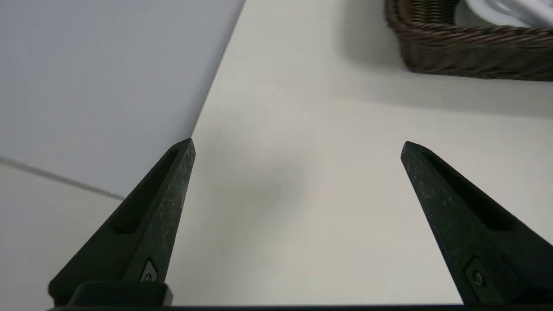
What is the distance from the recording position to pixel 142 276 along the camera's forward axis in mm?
72

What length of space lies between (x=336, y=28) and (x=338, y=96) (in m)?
0.117

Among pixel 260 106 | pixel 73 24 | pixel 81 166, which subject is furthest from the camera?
pixel 260 106

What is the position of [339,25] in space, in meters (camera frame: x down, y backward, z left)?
(-0.190, -0.400, -0.092)

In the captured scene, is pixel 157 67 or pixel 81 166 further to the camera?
pixel 157 67

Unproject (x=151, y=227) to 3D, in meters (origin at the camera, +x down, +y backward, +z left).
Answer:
(0.020, -0.077, 0.035)

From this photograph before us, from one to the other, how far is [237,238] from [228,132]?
13.8 cm

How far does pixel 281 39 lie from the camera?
1.360ft

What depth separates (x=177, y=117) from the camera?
373 millimetres

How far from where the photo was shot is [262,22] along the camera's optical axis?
437 millimetres

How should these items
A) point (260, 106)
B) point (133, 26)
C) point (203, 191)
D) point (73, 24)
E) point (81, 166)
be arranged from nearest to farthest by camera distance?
point (73, 24)
point (81, 166)
point (133, 26)
point (203, 191)
point (260, 106)

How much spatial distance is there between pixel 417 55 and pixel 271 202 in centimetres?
22.9

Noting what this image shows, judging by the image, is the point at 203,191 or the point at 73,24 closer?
the point at 73,24

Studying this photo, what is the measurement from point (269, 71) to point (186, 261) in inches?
10.66

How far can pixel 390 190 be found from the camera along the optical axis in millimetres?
298

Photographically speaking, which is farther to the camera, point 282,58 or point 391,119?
point 282,58

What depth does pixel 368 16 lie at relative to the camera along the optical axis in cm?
39.5

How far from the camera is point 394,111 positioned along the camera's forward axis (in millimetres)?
332

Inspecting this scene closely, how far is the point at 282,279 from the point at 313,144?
155mm

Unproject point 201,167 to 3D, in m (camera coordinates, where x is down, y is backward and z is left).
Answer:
(0.014, -0.360, 0.096)

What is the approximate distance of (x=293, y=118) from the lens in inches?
14.10

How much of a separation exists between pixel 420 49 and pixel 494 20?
9.3cm

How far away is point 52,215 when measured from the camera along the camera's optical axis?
24.0cm
